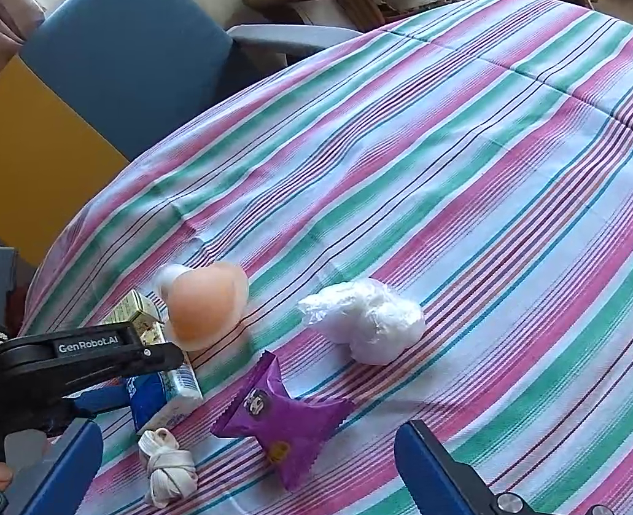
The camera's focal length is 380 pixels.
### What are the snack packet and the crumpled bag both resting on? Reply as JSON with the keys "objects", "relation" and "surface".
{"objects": ["snack packet", "crumpled bag"], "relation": "on", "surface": "striped tablecloth"}

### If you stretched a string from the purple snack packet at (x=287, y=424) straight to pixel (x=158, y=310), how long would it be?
192 mm

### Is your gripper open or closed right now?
My gripper is open, with its jaws spread wide apart.

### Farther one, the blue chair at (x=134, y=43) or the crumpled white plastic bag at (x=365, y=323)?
the blue chair

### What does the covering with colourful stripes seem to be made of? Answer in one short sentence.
It seems to be made of woven fabric.

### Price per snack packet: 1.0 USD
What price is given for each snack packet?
1.0 USD

